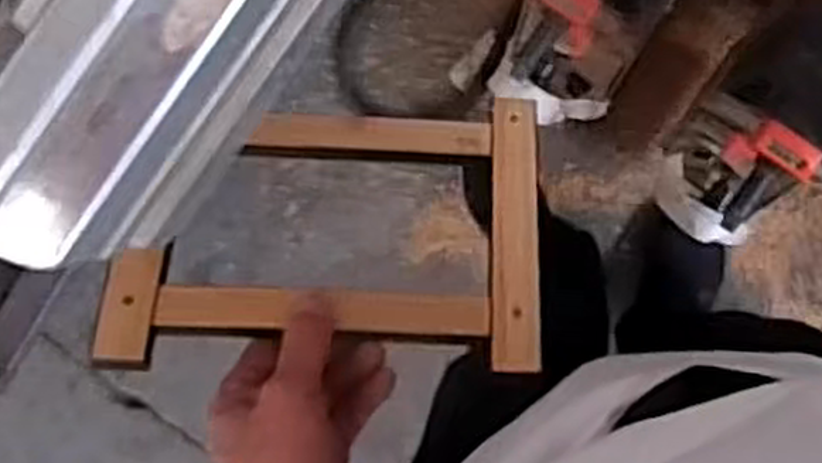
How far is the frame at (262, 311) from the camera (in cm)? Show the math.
Edge pixels: (105, 271), (539, 269)
Physical size ~ 25.4 cm
Apparent size = sqrt((539 - 105)**2 + (271 - 269)**2) = 434 px
Focal length ~ 1090 px
Depth = focal length * physical size / apparent size = 1090 * 25.4 / 434 = 63.8 cm
